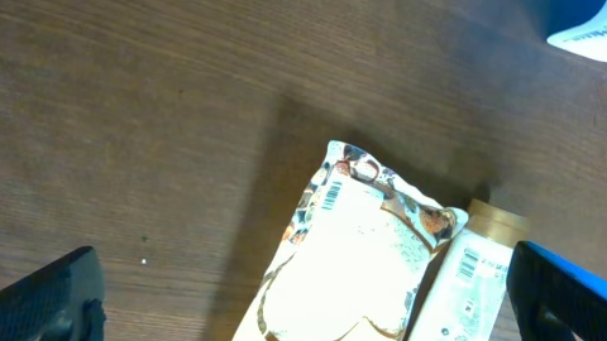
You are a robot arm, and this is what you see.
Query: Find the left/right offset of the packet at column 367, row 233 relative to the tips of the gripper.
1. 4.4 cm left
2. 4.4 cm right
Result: 2
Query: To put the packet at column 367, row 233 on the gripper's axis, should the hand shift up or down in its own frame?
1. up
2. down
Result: 2
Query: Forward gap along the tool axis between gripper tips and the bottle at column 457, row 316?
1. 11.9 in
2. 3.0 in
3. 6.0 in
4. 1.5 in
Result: 3
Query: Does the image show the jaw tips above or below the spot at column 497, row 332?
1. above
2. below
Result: 1
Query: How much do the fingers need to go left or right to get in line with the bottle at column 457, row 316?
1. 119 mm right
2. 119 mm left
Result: 1
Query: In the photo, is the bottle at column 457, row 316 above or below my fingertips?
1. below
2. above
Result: 1
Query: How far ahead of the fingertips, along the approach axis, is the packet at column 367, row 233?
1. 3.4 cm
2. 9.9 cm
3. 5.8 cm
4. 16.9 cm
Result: 4
